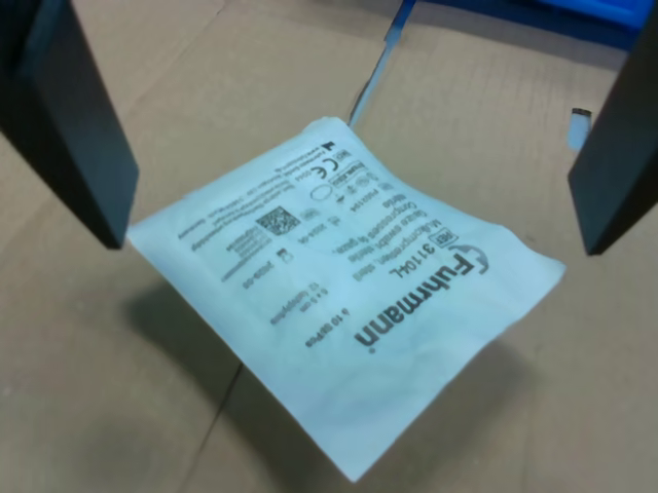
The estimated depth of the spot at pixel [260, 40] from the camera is 26.2 cm.
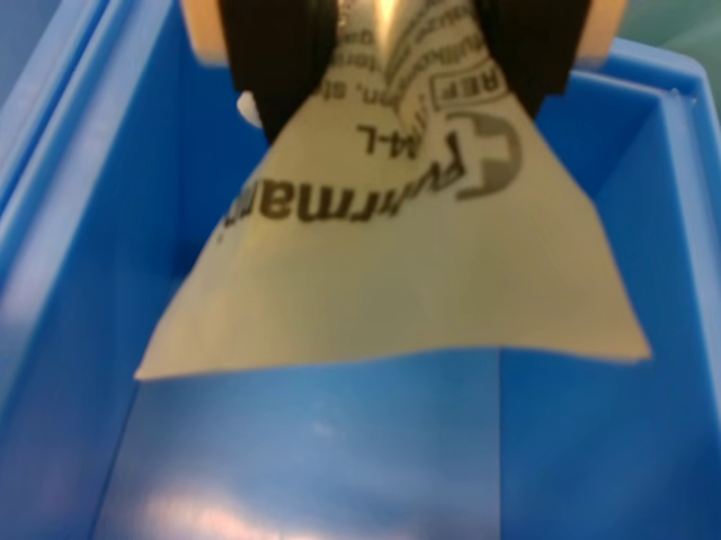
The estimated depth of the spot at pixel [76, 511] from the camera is 18.5 cm.
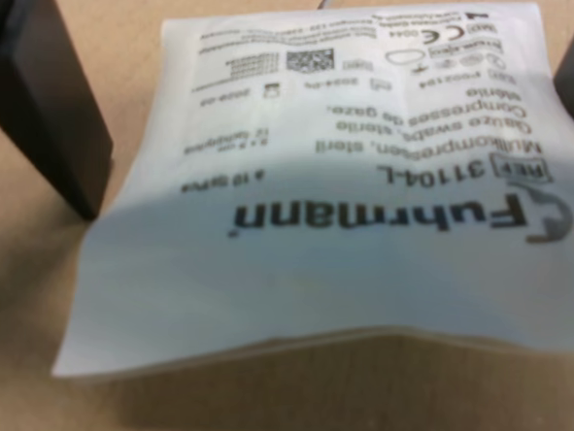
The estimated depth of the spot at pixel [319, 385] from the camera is 9.3 cm.
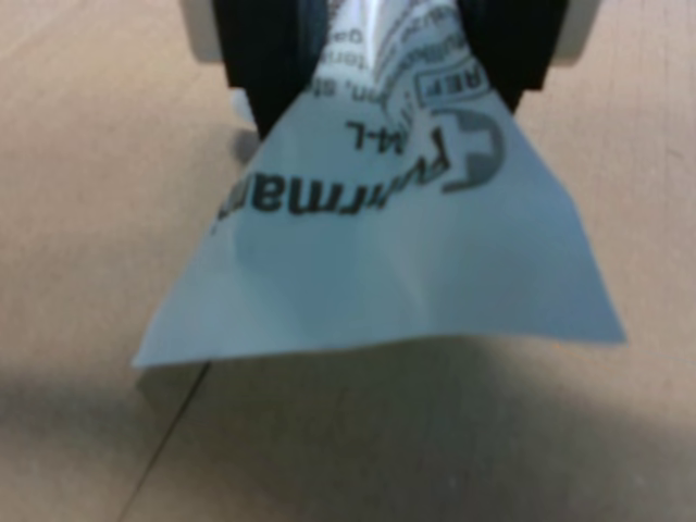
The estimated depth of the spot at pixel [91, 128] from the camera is 13.6 cm.
